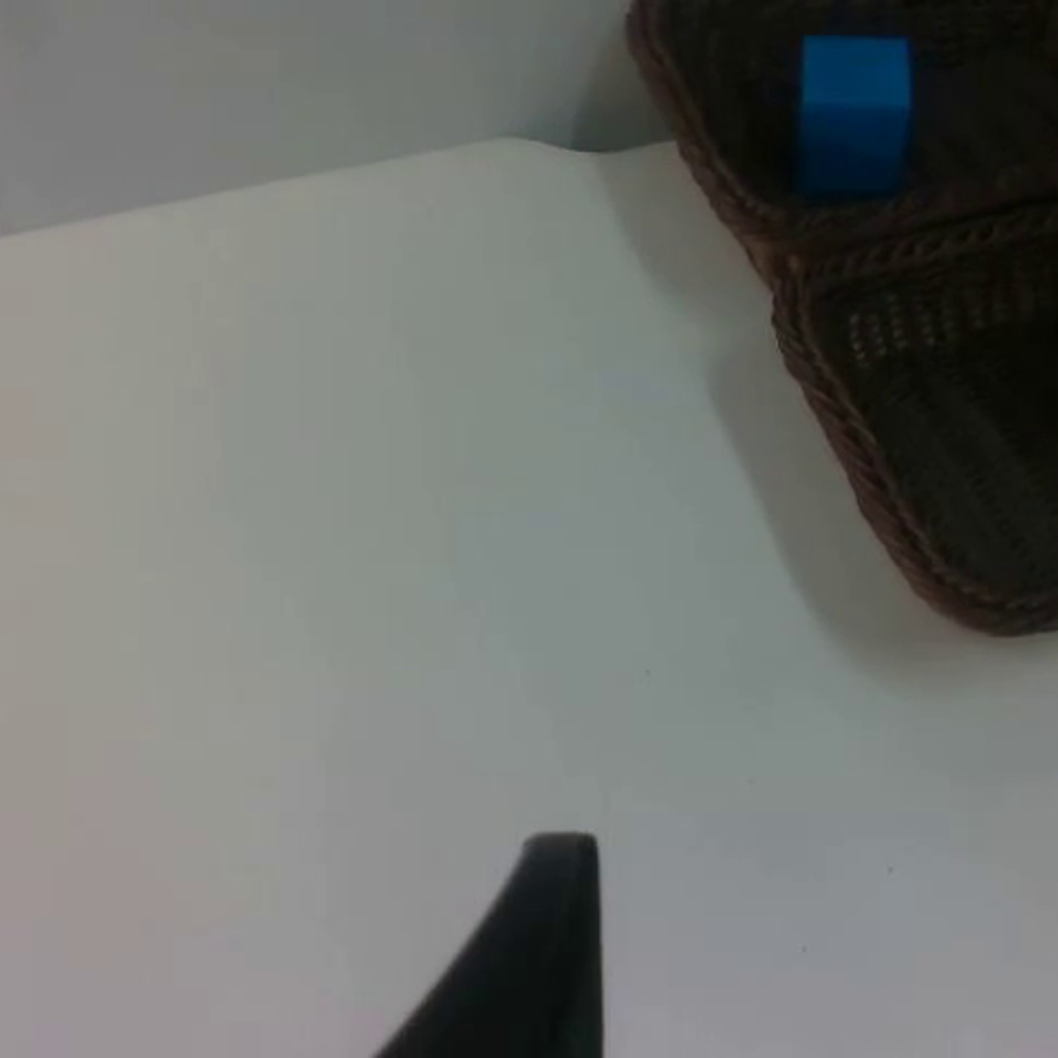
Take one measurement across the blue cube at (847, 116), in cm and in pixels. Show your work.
True size ~ 4.9 cm
Edge pixels: (800, 114), (908, 119)
Size in the image = sqrt((908 - 800)**2 + (119 - 114)**2) = 108 px
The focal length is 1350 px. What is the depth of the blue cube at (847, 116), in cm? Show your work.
Depth = focal length * true size / size in the image = 1350 * 4.9 / 108 = 61.3 cm
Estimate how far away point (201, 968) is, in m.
0.458
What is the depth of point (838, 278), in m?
0.561
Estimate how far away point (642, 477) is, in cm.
58.0
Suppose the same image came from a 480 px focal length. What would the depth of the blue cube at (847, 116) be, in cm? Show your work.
Depth = focal length * true size / size in the image = 480 * 4.9 / 108 = 21.8 cm
